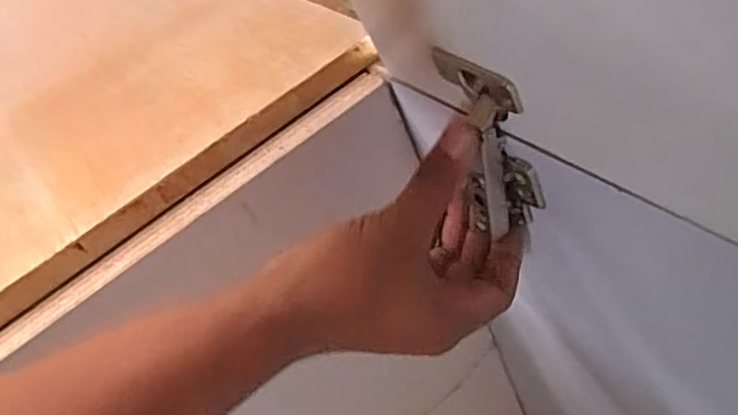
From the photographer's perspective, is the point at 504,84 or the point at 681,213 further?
the point at 504,84

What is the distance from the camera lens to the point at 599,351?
1.439 ft

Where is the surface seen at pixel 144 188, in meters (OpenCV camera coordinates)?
(-0.134, -0.011, 0.413)

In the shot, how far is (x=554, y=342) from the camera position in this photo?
19.40 inches

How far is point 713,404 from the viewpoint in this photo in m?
0.365

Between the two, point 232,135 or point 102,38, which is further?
point 102,38

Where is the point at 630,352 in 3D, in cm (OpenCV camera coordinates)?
(15.0, 8.3, 39.7)

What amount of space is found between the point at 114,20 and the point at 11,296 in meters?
0.346

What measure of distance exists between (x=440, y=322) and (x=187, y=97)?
24.5 centimetres

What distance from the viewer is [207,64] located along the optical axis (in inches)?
19.74

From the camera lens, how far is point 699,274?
296 mm

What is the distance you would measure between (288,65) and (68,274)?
0.189 meters

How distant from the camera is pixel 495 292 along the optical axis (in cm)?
37.6

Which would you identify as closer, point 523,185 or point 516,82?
point 516,82

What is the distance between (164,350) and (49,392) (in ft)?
0.162

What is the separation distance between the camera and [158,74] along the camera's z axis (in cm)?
53.0

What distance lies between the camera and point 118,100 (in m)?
0.521

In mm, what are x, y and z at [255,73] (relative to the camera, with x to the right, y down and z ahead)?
(-76, -90, 466)

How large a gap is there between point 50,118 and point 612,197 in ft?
1.401

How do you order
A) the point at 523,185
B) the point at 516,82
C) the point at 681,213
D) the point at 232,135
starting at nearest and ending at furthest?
the point at 681,213 < the point at 516,82 < the point at 523,185 < the point at 232,135

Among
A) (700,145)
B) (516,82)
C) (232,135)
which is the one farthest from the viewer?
(232,135)

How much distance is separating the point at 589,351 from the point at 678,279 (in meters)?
0.156

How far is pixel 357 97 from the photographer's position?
17.43 inches
